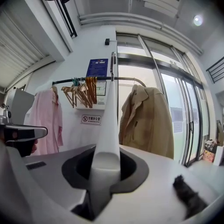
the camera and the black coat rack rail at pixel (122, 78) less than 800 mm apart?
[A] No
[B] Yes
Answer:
B
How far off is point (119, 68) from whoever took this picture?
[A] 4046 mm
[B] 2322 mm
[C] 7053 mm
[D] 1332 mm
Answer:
D
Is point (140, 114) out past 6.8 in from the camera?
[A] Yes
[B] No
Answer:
A
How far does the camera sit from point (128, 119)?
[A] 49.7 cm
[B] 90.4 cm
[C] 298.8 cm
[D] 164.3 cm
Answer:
A
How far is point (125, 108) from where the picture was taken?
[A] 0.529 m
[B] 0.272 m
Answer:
A
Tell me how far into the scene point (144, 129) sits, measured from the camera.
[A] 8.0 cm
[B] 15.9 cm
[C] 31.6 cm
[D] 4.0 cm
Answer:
C
